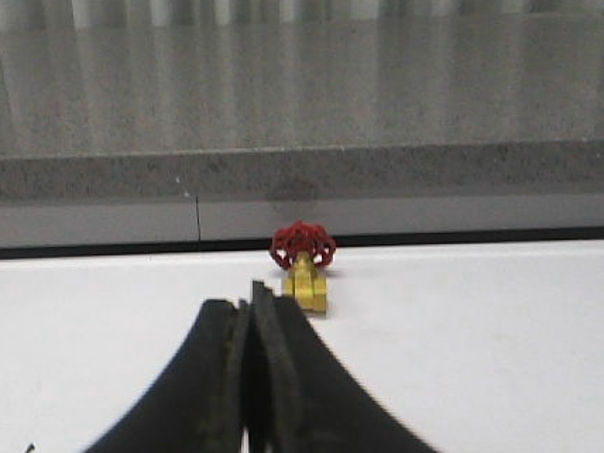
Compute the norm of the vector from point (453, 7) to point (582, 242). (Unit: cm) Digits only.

64.2

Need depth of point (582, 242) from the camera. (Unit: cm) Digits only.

60.9

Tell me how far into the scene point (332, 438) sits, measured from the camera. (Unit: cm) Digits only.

7.8

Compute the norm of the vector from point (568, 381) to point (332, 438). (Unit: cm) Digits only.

40.8

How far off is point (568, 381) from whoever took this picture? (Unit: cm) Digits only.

44.7

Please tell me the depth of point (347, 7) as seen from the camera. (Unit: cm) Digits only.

112.0

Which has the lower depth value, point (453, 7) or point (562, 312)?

point (562, 312)

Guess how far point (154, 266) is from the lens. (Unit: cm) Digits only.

57.6

